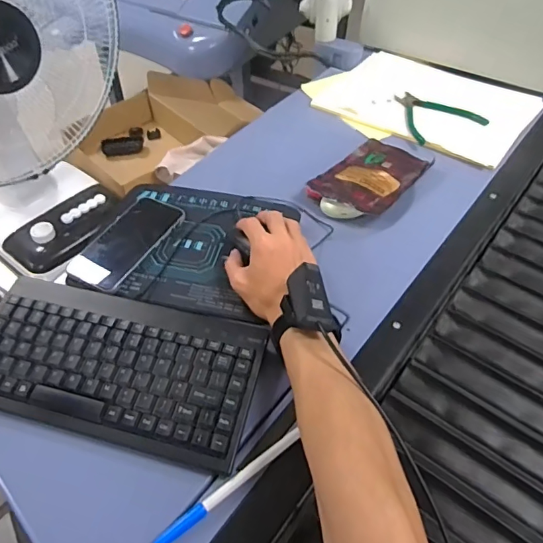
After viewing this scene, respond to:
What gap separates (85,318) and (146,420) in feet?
0.44

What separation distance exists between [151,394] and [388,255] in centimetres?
33.5

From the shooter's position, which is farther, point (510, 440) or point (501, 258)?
point (501, 258)

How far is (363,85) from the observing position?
83.3 centimetres

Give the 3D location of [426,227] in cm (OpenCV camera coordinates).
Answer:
(20.0, -5.7, 62.6)

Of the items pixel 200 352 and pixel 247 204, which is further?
pixel 247 204

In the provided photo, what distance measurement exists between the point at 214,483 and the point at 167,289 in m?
0.23

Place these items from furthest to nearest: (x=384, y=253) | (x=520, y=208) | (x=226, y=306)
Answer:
(x=520, y=208) > (x=384, y=253) > (x=226, y=306)

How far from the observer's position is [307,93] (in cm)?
83.4

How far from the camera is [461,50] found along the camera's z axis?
0.88 m

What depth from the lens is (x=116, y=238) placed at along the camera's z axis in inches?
22.77

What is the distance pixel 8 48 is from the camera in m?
0.66

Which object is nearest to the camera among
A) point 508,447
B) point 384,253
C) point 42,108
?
point 508,447

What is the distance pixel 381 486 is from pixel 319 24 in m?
0.84

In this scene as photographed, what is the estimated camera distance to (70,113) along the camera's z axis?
864mm

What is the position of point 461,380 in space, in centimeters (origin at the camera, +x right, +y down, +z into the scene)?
(19.0, 11.0, 48.8)

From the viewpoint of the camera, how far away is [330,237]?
24.28 inches

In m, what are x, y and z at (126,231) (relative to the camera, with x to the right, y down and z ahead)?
(-0.188, -0.052, 0.591)

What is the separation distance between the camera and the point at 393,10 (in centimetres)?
90.1

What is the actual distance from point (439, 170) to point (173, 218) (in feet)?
1.27

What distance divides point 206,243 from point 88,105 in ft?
1.61

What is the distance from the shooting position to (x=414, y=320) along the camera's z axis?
529 mm
